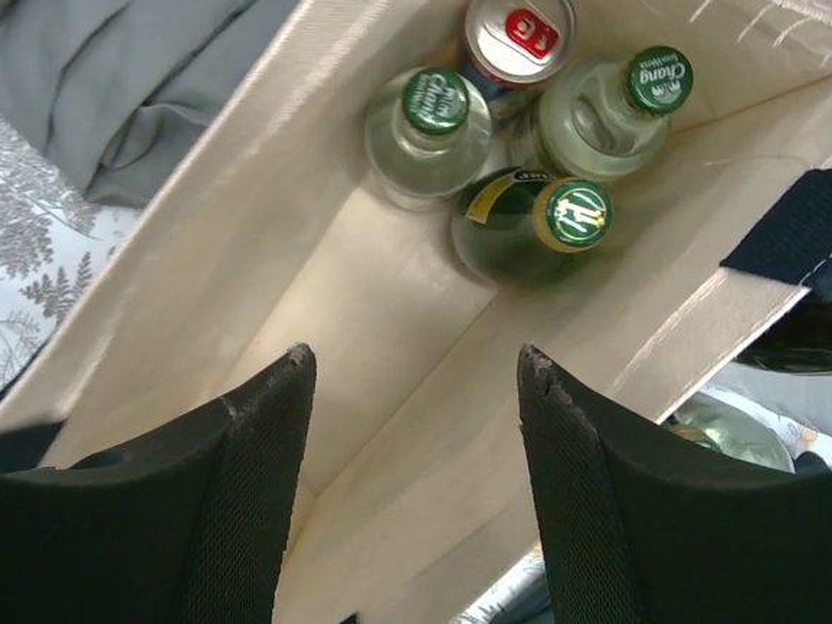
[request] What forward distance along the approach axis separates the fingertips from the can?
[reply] approx. 173 millimetres
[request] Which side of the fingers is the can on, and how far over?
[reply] right by 46 millimetres
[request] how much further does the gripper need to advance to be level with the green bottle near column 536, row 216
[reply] approx. 77 millimetres
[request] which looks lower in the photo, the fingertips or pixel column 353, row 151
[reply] the fingertips
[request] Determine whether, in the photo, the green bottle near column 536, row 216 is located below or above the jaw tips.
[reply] above
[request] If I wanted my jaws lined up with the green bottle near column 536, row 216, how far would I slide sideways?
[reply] right by 45 millimetres
